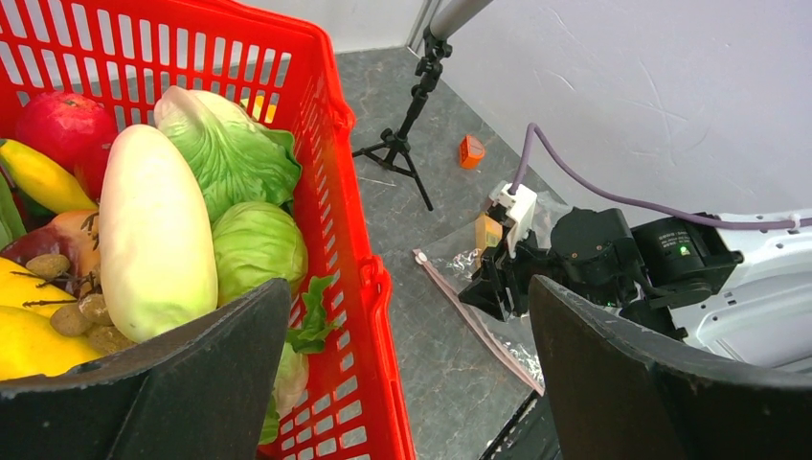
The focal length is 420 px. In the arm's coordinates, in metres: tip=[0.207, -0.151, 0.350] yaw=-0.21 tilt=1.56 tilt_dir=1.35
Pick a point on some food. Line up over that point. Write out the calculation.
Food: pixel (153, 231)
Spot straight below the gripper: (289, 439)
Error right in the picture ≈ -0.122 m
Error up in the picture ≈ 0.088 m
Picture right, in the arm's axes = (cos(yaw), sin(yaw)) = (cos(-0.21), sin(-0.21)) = (0.978, -0.208)
Picture up, in the arm's axes = (-sin(yaw), cos(yaw)) = (0.208, 0.978)
Move = error right × picture right + error up × picture up = -0.122 × (0.978, -0.208) + 0.088 × (0.208, 0.978) = (-0.101, 0.111) m
Goal = tip + move = (0.207, -0.151) + (-0.101, 0.111) = (0.106, -0.040) m
Length of the move = √((-0.101)² + 0.111²) = 0.150 m
Lined up already (within 0.02 m)? 0.150 ≥ 0.02, so no
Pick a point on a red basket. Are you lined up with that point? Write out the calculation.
Red basket: pixel (337, 217)
Spot straight below the gripper: (289, 439)
Error right in the picture ≈ -0.007 m (measured parallel to the ground, though from here the point appears right of the landing spot)
Error up in the picture ≈ 0.132 m
Picture right, in the arm's axes = (cos(yaw), sin(yaw)) = (cos(-0.21), sin(-0.21)) = (0.978, -0.208)
Picture up, in the arm's axes = (-sin(yaw), cos(yaw)) = (0.208, 0.978)
Move = error right × picture right + error up × picture up = -0.007 × (0.978, -0.208) + 0.132 × (0.208, 0.978) = (0.021, 0.131) m
Goal = tip + move = (0.207, -0.151) + (0.021, 0.131) = (0.228, -0.020) m
Length of the move = √(0.021² + 0.131²) = 0.133 m
Lined up (within 0.02 m)? 0.133 ≥ 0.02, so no
